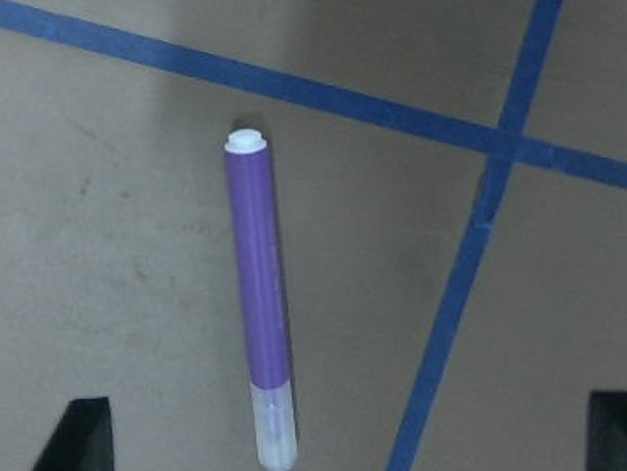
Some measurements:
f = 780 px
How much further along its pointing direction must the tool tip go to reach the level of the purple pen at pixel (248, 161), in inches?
4.7 in.
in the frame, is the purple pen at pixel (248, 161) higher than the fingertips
Yes.
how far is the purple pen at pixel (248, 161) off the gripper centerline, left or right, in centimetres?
Left by 2.6 cm.
